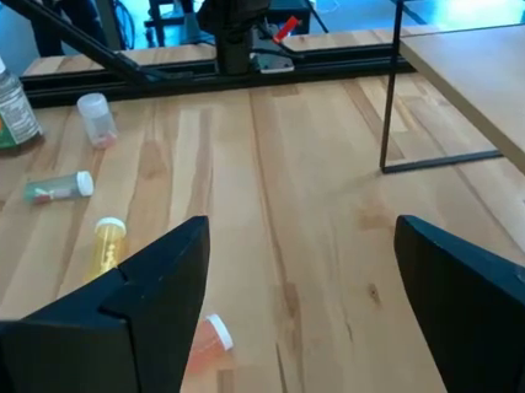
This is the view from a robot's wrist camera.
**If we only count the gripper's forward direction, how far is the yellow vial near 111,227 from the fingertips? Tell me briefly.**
217 mm.

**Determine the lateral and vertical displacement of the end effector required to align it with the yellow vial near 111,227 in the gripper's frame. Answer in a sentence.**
Move the gripper 157 mm left and 119 mm down.

